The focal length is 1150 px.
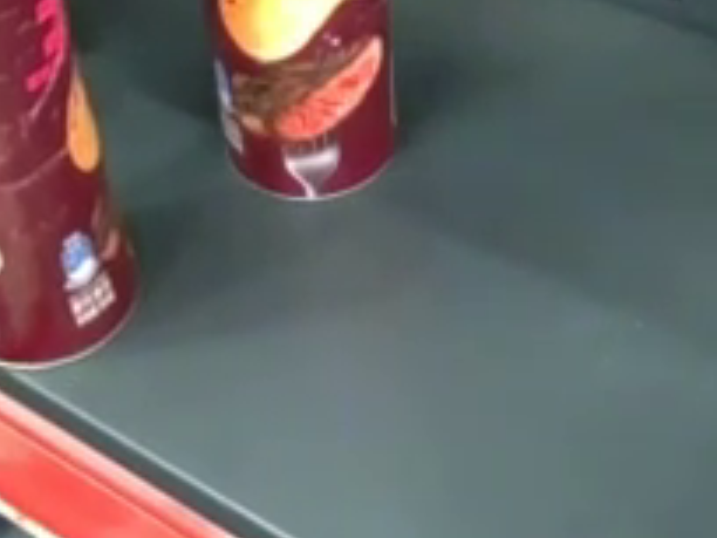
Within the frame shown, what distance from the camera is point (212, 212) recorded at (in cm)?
41.8

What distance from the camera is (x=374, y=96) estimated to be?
1.324 ft

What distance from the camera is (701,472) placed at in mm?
343

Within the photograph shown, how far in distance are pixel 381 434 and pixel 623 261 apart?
0.367 ft

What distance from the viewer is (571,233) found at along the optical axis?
1.349ft

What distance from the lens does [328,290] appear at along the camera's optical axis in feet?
1.282

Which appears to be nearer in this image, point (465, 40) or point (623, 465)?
point (623, 465)

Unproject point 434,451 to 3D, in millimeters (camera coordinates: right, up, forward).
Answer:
(23, -56, 347)

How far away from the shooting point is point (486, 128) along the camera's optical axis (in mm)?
449

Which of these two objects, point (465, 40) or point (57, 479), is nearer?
point (57, 479)

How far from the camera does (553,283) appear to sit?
395mm

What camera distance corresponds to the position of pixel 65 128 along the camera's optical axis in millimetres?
313

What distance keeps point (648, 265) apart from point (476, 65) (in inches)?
4.86

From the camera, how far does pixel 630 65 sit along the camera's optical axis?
48.0 centimetres

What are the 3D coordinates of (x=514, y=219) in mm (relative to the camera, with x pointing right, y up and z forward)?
(56, 17, 415)

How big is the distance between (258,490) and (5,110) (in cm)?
12.9

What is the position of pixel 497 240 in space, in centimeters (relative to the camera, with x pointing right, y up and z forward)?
(4.9, 0.9, 40.8)

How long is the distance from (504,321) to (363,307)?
4.7 centimetres

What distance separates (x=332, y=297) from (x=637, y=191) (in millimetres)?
124

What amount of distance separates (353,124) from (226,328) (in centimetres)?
8.5
